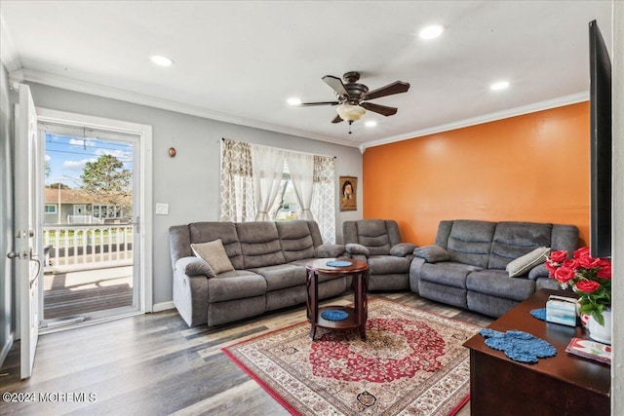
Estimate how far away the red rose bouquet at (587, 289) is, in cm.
134.4
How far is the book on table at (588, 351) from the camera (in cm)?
125.8
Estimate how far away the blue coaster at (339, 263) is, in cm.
297.9
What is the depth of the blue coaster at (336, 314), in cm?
292.4
